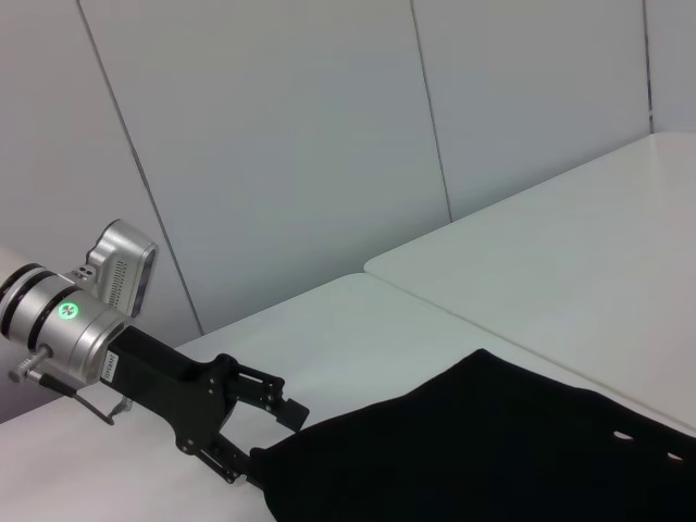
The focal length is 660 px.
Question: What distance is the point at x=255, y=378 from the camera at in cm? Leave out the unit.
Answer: 47.3

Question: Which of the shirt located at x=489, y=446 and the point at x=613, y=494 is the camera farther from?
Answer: shirt located at x=489, y=446

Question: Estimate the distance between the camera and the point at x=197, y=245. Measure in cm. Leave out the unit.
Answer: 83.2

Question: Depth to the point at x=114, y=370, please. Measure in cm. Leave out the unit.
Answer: 47.7

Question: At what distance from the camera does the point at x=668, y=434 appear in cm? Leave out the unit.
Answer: 45.8

